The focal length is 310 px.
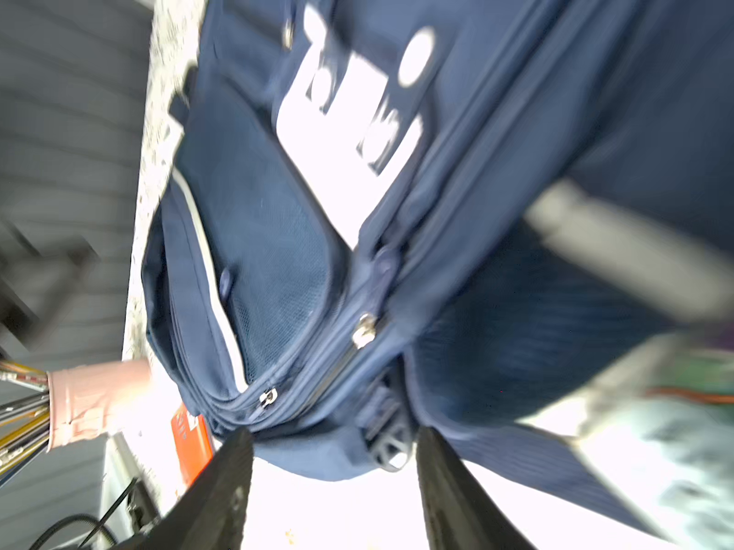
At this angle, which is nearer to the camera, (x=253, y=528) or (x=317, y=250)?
(x=317, y=250)

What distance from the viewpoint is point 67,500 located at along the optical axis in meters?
0.556

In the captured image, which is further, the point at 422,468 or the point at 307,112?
the point at 307,112

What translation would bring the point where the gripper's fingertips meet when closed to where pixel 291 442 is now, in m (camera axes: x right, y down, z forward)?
(-0.036, 0.040, 0.079)

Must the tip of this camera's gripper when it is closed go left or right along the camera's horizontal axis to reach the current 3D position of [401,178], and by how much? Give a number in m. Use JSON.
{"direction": "right", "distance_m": 0.021}

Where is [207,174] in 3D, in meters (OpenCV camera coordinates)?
(-0.130, -0.076, 0.240)

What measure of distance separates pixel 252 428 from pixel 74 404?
35.9 centimetres

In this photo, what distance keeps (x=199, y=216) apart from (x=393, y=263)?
191 mm

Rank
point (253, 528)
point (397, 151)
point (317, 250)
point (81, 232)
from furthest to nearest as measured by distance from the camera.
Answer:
point (81, 232), point (253, 528), point (317, 250), point (397, 151)

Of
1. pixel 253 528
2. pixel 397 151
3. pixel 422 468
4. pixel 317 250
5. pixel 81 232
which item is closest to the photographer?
pixel 422 468

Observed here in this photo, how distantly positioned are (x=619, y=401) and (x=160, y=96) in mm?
630

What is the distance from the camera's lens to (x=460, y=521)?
2.87 inches

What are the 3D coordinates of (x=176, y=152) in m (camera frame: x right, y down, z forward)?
(-0.184, -0.110, 0.281)

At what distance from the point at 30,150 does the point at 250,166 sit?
0.480 metres

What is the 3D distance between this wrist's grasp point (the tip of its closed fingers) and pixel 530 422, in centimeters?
8.0

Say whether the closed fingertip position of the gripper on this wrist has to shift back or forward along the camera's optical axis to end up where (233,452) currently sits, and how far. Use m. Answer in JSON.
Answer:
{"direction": "back", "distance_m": 0.020}

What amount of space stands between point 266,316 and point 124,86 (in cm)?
55.3

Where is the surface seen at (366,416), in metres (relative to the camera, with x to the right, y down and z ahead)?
(-0.001, 0.067, 0.158)

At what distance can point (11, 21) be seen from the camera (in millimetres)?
371

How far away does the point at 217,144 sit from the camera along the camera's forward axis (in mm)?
230

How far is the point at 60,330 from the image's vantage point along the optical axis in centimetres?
48.4

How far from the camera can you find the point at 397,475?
192 mm

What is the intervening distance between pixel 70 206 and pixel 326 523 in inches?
22.62

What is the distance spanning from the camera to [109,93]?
0.465 metres

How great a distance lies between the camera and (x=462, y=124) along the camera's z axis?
0.343 ft

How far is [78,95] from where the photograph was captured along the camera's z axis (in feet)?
1.433
